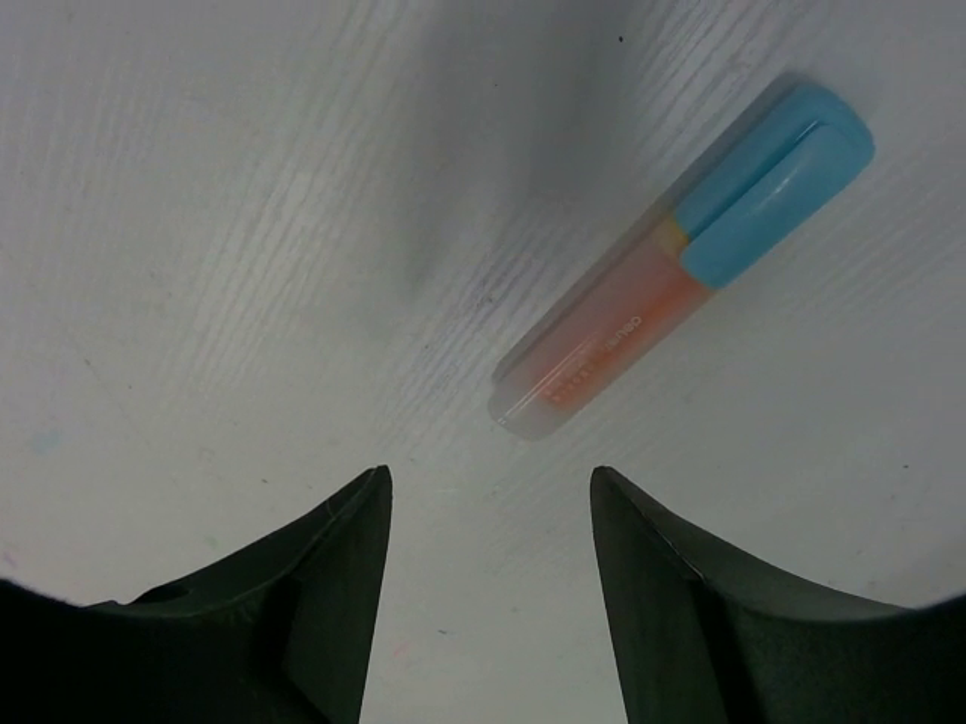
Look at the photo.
the orange highlighter seen at (809,147) grasp width: 2 cm.
depth at the orange highlighter seen at (809,147): 12 cm.
the orange highlighter seen at (809,147) tip-to-tip length: 12 cm.
